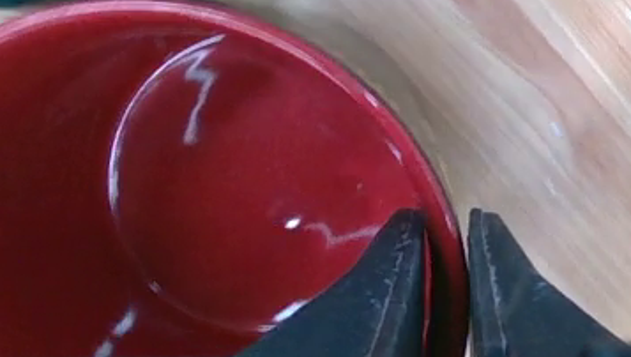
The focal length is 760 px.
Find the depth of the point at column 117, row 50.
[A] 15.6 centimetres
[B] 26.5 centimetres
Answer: A
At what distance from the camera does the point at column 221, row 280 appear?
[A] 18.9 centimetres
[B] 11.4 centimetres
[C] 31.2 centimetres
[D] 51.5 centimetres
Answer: A
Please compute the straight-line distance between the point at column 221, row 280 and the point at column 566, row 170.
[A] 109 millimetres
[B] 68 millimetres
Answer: A
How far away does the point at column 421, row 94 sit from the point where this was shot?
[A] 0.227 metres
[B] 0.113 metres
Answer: A
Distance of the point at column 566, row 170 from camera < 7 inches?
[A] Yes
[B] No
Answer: B
